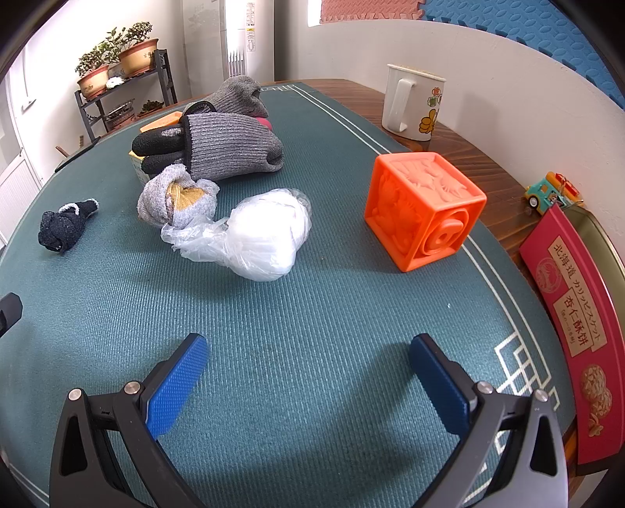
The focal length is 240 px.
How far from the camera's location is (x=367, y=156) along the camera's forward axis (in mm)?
228

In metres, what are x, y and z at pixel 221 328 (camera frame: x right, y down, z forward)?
(-0.045, 0.033, 0.120)

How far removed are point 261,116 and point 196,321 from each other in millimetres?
202

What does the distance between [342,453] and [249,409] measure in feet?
0.16

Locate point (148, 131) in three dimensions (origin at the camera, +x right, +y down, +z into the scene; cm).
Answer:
(-11.4, -9.8, 12.5)

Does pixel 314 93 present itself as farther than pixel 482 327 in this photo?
Yes

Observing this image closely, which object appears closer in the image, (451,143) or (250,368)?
(250,368)

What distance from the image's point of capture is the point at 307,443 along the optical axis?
0.282 ft

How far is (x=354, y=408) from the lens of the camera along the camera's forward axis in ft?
0.31

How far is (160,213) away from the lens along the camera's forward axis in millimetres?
117

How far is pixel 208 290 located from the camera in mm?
134

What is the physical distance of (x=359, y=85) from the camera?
521mm

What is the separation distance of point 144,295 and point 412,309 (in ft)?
0.55

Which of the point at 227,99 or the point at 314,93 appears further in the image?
the point at 314,93

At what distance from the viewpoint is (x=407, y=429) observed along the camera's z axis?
0.285 ft

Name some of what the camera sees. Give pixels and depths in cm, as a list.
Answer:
- mug (414, 101): 22.9 cm
- glossy wood tabletop (449, 156): 25.6 cm
- bag (254, 234): 10.2 cm
- grey gloves (230, 146): 15.7 cm

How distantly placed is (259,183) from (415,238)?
0.14 meters

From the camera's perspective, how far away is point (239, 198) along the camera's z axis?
0.18m
